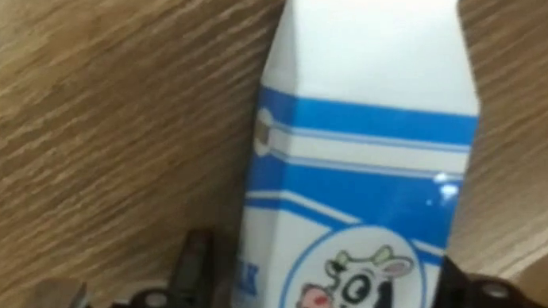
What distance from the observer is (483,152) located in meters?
0.177

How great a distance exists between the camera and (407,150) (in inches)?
5.00

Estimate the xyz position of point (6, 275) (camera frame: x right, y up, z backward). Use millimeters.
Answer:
(-75, -34, -155)

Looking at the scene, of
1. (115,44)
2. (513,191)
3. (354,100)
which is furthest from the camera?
(513,191)

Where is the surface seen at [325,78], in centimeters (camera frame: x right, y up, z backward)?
(1.0, 1.6, -12.5)

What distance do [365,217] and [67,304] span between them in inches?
2.56

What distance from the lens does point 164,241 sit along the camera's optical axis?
0.534ft

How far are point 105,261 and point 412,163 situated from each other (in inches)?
3.47

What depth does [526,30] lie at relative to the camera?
0.563ft

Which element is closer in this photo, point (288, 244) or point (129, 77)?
point (288, 244)

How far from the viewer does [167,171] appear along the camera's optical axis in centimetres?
15.9

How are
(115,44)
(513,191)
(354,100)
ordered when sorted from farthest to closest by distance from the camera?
(513,191) → (115,44) → (354,100)

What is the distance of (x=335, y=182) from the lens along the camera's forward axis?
0.126 meters

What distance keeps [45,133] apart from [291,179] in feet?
0.231

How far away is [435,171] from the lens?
129mm

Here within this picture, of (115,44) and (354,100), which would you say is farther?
(115,44)

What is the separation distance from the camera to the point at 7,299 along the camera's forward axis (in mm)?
156

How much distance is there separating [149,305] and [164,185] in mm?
49

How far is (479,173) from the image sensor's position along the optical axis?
0.583ft

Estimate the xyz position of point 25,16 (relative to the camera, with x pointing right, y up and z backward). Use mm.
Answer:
(-63, 35, -144)

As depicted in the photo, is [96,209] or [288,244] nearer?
[288,244]

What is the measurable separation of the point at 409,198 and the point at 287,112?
1.28 inches
